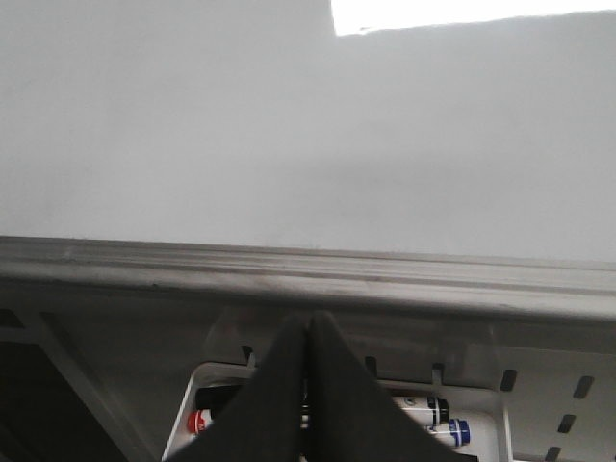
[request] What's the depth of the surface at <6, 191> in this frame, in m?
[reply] The surface at <6, 191> appears at a camera distance of 0.21 metres.
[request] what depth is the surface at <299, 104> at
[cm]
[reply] The distance from the camera to the surface at <299, 104> is 19 centimetres.
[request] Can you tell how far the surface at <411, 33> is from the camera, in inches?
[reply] Seen from the camera, the surface at <411, 33> lies at a depth of 7 inches.
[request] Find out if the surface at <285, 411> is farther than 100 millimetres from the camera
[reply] no
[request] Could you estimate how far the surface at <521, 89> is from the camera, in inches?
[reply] In this image, the depth of the surface at <521, 89> is roughly 7 inches.
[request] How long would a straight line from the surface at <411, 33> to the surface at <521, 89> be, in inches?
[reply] Between the surface at <411, 33> and the surface at <521, 89>, the distance is 2 inches.
